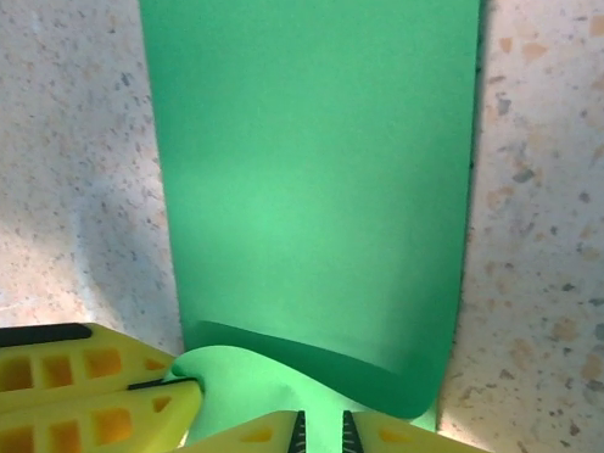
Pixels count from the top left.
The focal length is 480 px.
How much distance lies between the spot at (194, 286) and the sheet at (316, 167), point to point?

6.6 cm

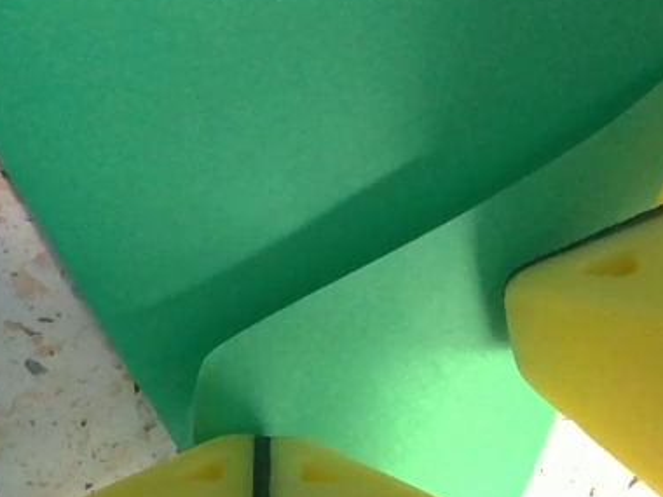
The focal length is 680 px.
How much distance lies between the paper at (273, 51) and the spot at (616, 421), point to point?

6.1 cm

